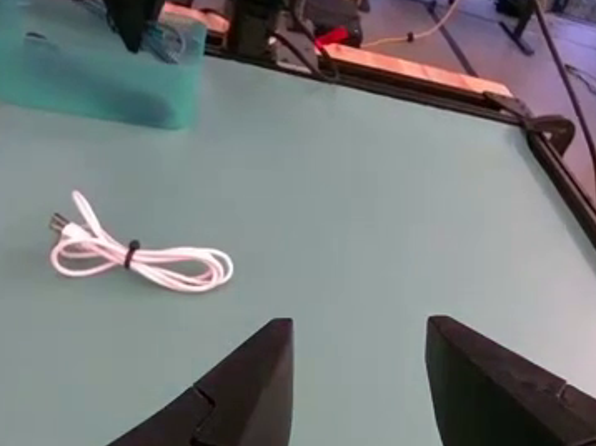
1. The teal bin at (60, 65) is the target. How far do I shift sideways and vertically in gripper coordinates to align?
Shift 22.8 cm to the left and 4.3 cm up.
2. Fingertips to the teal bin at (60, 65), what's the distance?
44.5 cm in a straight line.
